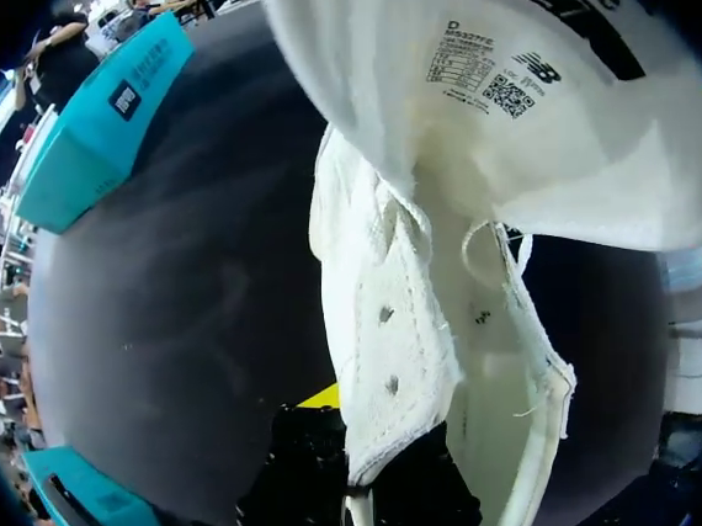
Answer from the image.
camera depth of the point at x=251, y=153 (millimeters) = 216
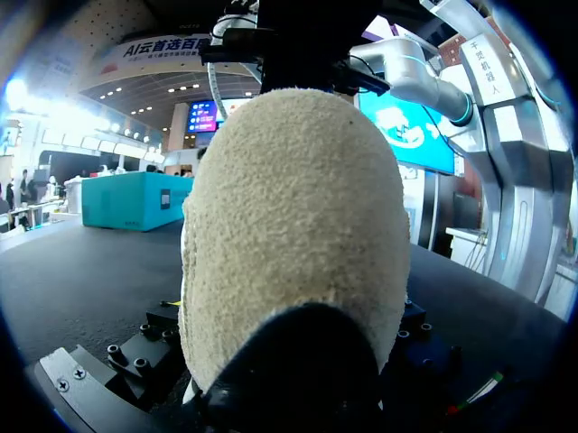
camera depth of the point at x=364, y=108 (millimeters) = 1337
